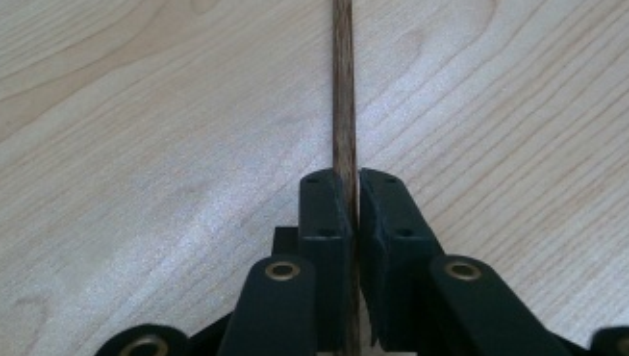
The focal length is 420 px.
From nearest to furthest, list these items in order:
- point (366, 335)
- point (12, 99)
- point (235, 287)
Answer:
point (366, 335) → point (235, 287) → point (12, 99)

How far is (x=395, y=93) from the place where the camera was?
5.01 inches

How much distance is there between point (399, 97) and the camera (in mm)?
127

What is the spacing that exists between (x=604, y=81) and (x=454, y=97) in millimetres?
46

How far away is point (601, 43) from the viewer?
13.2 centimetres

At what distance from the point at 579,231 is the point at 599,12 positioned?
7.6cm

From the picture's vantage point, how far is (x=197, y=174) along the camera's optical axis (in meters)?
0.119

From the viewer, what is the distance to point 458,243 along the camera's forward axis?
111 mm

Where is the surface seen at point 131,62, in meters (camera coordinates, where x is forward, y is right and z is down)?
(0.132, -0.059, -0.037)

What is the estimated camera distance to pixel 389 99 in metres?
0.127

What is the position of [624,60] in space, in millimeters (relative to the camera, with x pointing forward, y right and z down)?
(130, 96, -36)

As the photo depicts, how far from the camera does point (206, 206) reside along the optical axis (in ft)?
0.379

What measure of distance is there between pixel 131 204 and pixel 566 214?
0.392 feet

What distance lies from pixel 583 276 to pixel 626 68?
0.223ft

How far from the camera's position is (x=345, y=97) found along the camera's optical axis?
12.7 centimetres

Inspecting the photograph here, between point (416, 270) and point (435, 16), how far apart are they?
9.6cm

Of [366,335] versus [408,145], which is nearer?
[366,335]

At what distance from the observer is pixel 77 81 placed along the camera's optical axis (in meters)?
0.130

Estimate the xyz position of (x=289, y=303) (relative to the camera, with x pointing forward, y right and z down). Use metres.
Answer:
(0.062, -0.004, 0.019)

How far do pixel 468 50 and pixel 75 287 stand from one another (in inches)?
5.24

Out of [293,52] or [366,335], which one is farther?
[293,52]

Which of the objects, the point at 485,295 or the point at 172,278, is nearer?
the point at 485,295

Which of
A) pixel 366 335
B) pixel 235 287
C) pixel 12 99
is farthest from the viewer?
pixel 12 99
